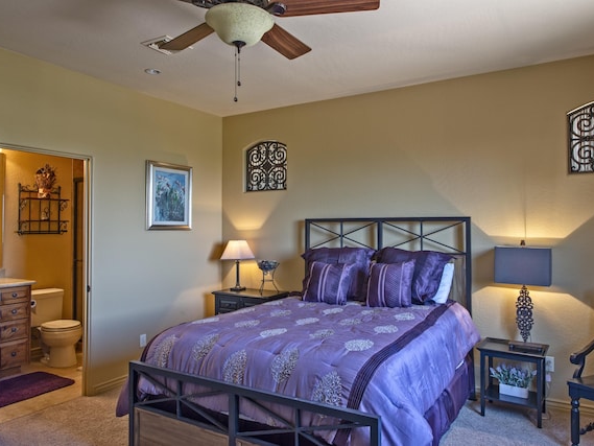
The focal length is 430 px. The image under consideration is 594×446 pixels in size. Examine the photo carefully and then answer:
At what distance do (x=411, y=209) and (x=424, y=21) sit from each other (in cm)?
173

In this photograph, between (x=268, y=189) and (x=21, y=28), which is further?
(x=268, y=189)

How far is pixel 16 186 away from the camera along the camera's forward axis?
5.04m

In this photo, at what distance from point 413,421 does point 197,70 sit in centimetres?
308

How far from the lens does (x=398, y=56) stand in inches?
132

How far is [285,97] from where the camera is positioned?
4440mm

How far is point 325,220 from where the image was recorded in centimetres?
446

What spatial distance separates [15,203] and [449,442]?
200 inches

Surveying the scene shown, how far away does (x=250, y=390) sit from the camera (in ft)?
6.88

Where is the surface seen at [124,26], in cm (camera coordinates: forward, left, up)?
(288, 114, 130)

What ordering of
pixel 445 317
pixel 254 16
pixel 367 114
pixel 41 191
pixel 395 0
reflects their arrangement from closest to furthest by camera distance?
pixel 254 16, pixel 395 0, pixel 445 317, pixel 367 114, pixel 41 191

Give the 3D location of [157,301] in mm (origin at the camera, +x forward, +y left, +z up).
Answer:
(4425, 1419, -795)

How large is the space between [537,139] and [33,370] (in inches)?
206

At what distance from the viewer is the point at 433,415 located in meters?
2.53

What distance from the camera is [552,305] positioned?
3386 mm

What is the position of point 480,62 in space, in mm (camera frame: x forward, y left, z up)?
(3435, -1468, 1285)

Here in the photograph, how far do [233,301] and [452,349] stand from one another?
2322mm

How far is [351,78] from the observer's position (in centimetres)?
386

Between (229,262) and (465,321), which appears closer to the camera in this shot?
(465,321)

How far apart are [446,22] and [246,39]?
4.74 feet

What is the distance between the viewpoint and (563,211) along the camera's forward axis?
3.36 meters

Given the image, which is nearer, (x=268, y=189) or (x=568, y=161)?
(x=568, y=161)

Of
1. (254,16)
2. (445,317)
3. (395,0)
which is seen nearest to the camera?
(254,16)
